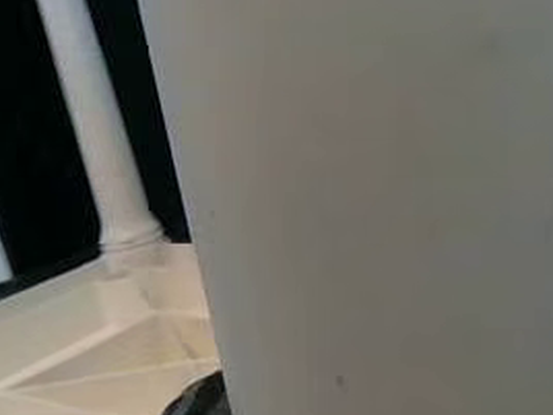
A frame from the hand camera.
**Question:** What is the depth value of the point at column 279, row 279, in metres? Format: JSON
**Answer:** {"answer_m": 0.063}

**Question:** What is the true 3D distance from the point at column 106, row 131 to the point at column 318, row 180, in metres? Format: JSON
**Answer:** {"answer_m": 0.643}

**Question:** Of the point at column 106, row 131 and the point at column 215, row 188, which is a longer way from the camera? Format: JSON
**Answer:** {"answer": "point at column 106, row 131"}

**Question:** Checking: how far is the point at column 73, row 296 from my camera right now, in metres? Format: JSON
**Answer:** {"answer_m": 0.612}

**Question:** Find the distance between the point at column 320, row 382 and the camera. In metres, please. Format: JSON
**Answer:** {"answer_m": 0.063}

**Question:** How far off is the point at column 318, row 180 from whoever took this picture, in metres? Format: JSON
**Answer:** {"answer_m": 0.060}

**Question:** Please compute the straight-line distance between the point at column 215, row 188 and the point at column 176, row 93. In metres, please. Format: JSON
**Answer:** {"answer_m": 0.008}

**Question:** dist the point at column 73, row 296 to the point at column 320, row 382, in metres? Format: JSON
**Answer:** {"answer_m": 0.571}

